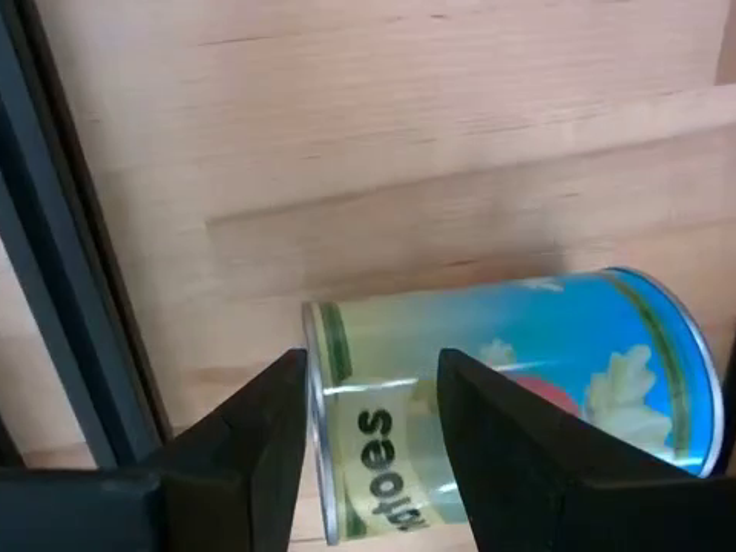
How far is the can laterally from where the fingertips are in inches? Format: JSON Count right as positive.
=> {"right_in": 2.2}
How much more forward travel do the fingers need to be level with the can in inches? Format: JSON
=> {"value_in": 0.6}
